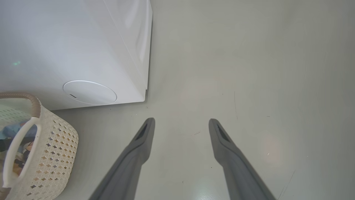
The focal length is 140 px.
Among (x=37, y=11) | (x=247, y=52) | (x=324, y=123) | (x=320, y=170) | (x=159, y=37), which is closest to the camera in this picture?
(x=37, y=11)

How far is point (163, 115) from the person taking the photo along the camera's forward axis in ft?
1.125

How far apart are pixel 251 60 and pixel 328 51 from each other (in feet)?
0.776

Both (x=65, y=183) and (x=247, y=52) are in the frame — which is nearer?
(x=65, y=183)

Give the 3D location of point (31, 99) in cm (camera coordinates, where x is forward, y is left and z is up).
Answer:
(23.6, 26.5, -0.2)

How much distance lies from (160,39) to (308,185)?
534 mm

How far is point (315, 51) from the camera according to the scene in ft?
1.274

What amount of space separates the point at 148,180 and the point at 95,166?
12.9 cm

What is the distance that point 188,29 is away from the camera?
48.5 cm

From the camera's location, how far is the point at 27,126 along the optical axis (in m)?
0.202

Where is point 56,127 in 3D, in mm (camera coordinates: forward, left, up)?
(265, 242, -57)

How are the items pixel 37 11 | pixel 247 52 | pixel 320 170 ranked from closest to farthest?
1. pixel 37 11
2. pixel 320 170
3. pixel 247 52

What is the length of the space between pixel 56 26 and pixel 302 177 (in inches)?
18.39

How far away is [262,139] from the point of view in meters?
0.294

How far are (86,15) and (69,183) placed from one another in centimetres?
34.4

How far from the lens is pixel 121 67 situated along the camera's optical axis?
232 millimetres

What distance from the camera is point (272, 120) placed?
31.0 cm

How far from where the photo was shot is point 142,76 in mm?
337

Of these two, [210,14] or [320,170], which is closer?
[320,170]

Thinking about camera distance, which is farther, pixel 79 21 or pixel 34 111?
pixel 34 111

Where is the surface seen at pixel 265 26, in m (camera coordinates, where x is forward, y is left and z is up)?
(0.456, -0.301, 0.245)

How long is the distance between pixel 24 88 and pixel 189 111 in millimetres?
352

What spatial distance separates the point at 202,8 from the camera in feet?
1.761
